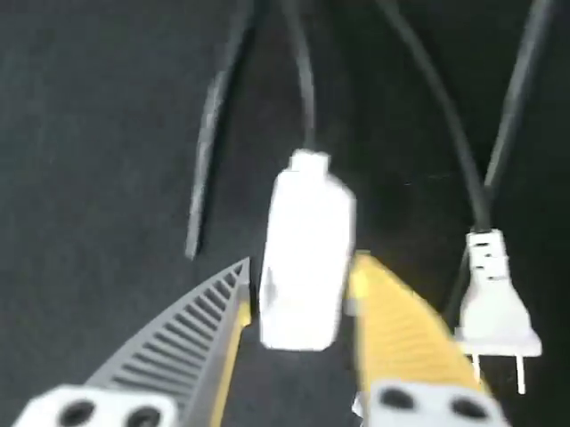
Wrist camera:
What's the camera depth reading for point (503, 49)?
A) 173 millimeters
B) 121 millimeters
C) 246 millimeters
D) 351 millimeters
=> B
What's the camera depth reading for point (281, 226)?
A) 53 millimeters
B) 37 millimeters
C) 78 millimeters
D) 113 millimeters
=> D
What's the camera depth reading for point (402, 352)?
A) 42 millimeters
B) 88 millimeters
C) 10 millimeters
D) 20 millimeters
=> B
